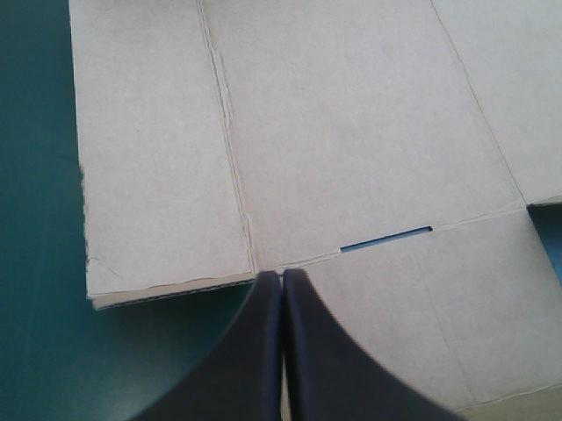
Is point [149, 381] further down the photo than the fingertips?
Yes.
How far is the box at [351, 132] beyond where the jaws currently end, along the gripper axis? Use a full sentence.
Along the tool axis, the box at [351, 132] sits beyond the tool tip by 19.5 cm.
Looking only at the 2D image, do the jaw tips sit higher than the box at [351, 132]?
No.
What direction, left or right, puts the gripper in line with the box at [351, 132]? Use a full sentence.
The box at [351, 132] is positioned to the gripper's right.
